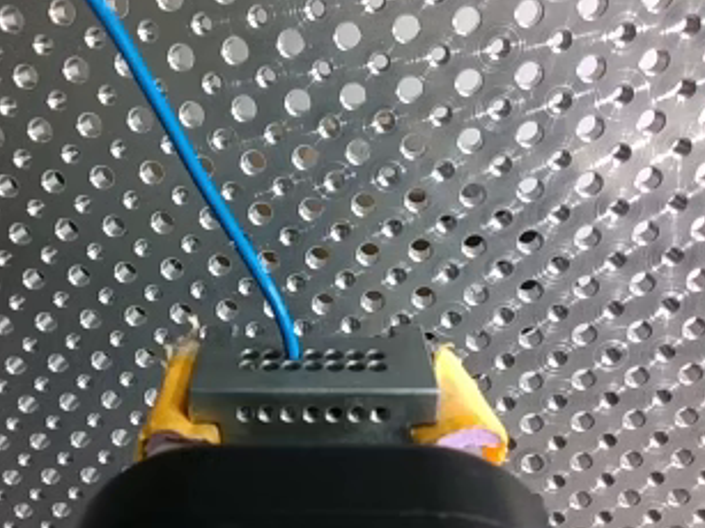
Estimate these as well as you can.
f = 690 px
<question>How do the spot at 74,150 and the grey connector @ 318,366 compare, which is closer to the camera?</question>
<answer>the grey connector @ 318,366</answer>
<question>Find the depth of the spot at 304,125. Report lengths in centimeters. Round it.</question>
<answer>25cm</answer>
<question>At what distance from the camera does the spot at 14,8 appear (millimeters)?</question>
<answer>243mm</answer>
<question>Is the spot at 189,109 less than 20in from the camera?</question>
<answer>yes</answer>
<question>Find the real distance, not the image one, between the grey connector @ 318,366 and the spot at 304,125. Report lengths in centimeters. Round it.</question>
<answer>14cm</answer>
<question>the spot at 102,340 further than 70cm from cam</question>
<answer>no</answer>
